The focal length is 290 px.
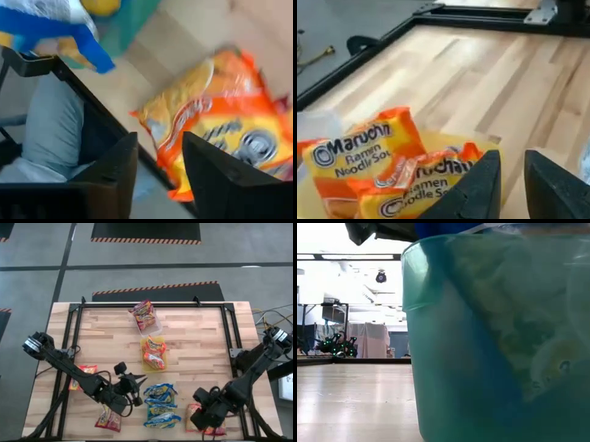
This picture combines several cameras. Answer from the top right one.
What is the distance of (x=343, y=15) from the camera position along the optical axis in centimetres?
359.3

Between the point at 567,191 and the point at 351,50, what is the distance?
664mm

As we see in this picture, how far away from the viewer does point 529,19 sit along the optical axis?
56.7 cm

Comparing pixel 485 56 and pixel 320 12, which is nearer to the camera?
pixel 485 56

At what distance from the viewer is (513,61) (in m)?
0.504

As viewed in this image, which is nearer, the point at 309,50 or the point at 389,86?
the point at 389,86

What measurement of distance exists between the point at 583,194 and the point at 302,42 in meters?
3.537

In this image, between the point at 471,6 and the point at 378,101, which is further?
the point at 471,6

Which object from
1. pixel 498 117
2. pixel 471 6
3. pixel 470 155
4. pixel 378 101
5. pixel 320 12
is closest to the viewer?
pixel 470 155

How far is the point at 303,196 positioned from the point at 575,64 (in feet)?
1.343

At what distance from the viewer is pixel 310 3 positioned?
427.7cm

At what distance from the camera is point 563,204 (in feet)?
0.207

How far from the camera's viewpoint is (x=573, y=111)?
1.229 feet

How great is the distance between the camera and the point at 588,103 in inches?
14.92

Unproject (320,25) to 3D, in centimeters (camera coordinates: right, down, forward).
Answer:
(-136.0, -93.9, 350.7)

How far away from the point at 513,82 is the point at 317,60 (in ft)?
8.740

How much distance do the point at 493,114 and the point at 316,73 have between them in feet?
8.102

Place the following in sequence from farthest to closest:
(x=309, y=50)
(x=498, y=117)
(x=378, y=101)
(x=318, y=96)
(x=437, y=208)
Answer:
(x=309, y=50) > (x=318, y=96) > (x=378, y=101) > (x=498, y=117) > (x=437, y=208)

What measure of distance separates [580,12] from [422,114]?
0.337 m

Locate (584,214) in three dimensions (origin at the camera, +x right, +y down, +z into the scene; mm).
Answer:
(29, 22, 57)

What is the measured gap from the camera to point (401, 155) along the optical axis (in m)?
0.307

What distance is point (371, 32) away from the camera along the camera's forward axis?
9.947ft

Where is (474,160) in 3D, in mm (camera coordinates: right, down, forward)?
(26, 43, 245)
